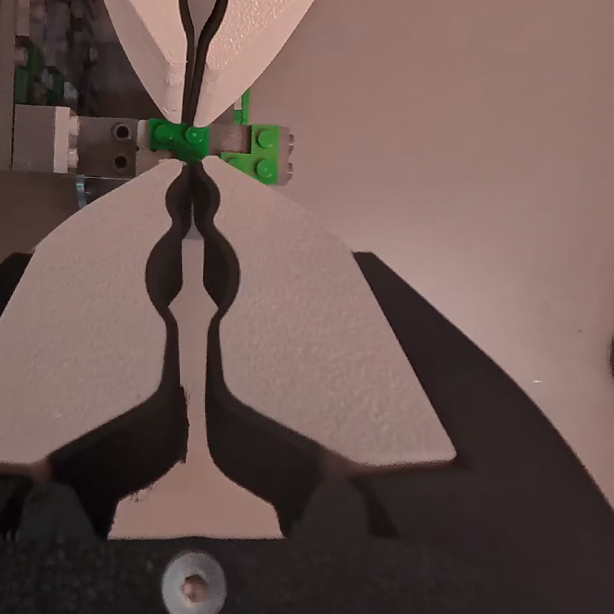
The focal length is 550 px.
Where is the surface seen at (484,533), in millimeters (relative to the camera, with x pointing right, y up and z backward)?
(17, -22, -68)

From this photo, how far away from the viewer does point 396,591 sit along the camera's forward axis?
5.8cm

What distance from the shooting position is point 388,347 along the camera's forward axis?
0.085 meters

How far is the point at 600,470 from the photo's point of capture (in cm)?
33.6

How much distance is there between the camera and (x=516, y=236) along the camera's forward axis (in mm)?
298

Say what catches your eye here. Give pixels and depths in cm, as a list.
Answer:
- grey lego build [99,149]: 13.3 cm
- small green plate [180,141]: 13.6 cm

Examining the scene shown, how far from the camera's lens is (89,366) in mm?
73

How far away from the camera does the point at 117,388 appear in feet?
0.235

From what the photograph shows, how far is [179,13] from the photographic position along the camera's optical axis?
0.356 feet

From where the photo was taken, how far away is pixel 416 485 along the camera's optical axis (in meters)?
0.070
